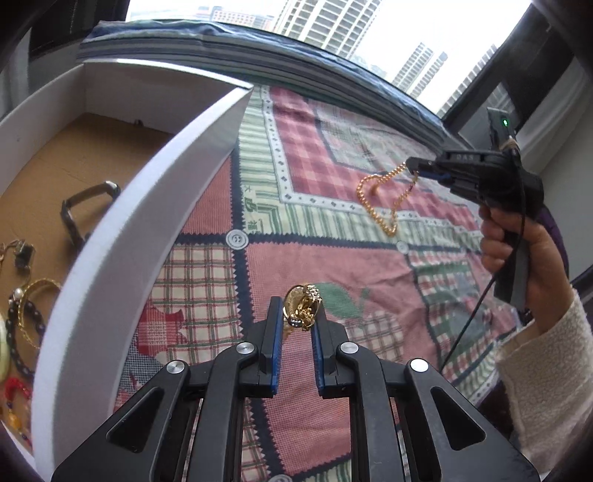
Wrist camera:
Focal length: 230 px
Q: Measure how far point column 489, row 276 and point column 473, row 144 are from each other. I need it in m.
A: Approx. 0.918 meters
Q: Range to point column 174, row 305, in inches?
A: Approx. 6.6 inches
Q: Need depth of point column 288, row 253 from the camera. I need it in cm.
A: Approx. 24.1 centimeters
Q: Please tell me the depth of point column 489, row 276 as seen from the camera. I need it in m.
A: Approx. 0.446 meters
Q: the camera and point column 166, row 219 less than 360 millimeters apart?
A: Yes
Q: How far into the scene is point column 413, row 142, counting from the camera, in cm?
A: Approx. 62.2 centimeters
